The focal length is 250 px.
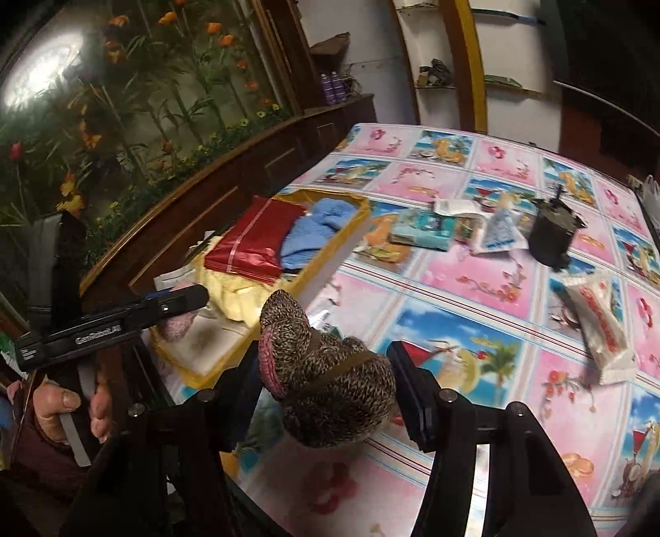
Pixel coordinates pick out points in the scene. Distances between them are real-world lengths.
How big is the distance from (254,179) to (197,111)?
18.36 inches

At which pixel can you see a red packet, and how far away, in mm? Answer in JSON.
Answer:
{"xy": [252, 244], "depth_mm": 258}

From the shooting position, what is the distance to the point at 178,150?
0.859 metres

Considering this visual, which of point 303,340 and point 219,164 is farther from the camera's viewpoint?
point 219,164

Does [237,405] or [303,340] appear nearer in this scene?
[237,405]

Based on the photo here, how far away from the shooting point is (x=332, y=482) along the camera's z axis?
14.5 centimetres

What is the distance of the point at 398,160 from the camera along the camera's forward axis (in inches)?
18.08

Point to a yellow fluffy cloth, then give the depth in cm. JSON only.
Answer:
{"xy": [243, 295], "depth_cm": 25.3}

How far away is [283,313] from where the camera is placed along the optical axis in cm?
11.7

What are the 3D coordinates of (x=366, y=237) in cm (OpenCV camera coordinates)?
(5.1, -5.5, 32.3)

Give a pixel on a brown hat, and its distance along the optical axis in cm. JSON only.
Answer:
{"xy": [330, 393], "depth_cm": 8.4}

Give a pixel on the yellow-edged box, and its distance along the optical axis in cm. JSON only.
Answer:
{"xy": [330, 260], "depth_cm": 27.4}

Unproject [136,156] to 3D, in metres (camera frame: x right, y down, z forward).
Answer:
(-0.779, -0.505, 0.728)

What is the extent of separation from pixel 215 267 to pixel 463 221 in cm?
28.7

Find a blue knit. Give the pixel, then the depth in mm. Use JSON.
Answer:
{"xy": [320, 231], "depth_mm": 283}

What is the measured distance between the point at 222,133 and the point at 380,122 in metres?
1.118

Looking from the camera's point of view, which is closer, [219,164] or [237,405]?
[237,405]

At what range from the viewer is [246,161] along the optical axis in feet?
3.541

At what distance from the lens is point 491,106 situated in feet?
3.172

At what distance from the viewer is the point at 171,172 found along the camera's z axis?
2.815 feet

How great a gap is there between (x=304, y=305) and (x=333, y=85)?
150.1cm

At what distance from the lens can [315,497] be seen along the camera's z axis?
0.452 feet
